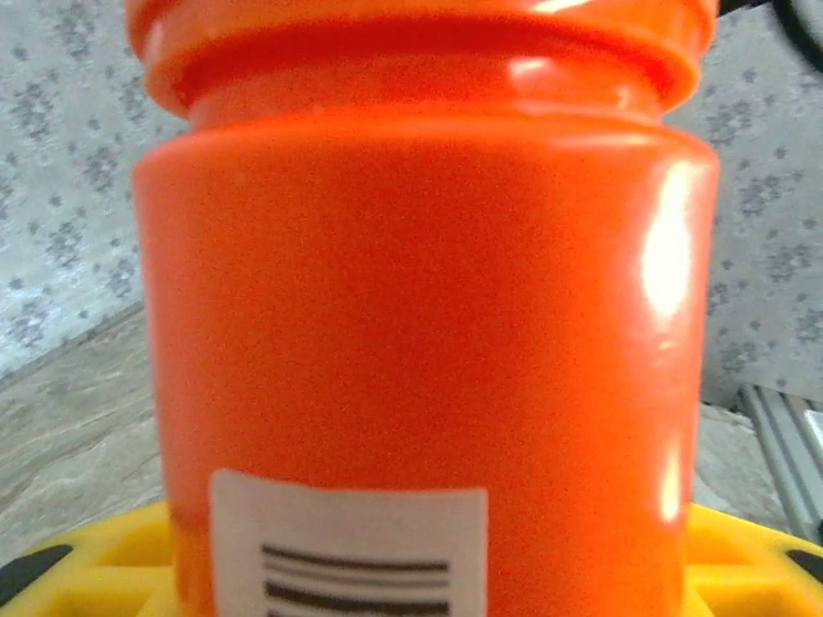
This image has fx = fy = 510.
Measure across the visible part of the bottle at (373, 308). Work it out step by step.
Actual span ~ 5.6 cm
Endpoints: (148, 308), (705, 308)
Span in pixels = 705 - 148 = 557 px
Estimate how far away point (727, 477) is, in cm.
48.7
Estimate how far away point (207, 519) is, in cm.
4.9
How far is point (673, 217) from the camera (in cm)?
4.5
